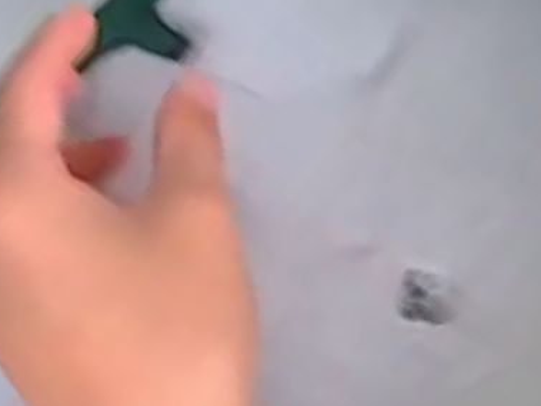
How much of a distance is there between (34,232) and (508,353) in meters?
0.144

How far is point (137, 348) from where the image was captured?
0.730 ft

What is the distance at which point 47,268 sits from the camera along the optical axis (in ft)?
0.733

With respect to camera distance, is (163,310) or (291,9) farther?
(291,9)

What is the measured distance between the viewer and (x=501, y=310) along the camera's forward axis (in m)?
0.293

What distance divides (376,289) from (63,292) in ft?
0.361

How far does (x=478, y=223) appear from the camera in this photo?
30.4cm

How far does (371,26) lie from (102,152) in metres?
0.100

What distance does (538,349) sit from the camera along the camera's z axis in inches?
11.31

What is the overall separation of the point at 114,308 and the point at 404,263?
0.360 feet

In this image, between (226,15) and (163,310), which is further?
(226,15)

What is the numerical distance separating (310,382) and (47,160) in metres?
0.103

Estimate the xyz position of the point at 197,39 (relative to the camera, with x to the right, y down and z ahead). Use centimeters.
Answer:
(-2.5, -5.6, 33.3)

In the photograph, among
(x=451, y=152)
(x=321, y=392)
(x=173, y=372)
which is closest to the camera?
(x=173, y=372)

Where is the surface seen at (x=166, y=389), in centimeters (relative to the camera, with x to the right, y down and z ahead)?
(-2.4, 4.2, 22.1)

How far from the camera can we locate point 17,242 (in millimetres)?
226

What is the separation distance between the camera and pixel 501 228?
0.303 metres

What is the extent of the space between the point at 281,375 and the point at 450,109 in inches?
4.06

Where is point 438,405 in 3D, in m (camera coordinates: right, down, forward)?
(0.049, 0.058, 0.283)

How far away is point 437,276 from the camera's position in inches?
11.85

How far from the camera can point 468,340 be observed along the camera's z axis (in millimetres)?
291

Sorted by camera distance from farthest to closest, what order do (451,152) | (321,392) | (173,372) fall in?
1. (451,152)
2. (321,392)
3. (173,372)
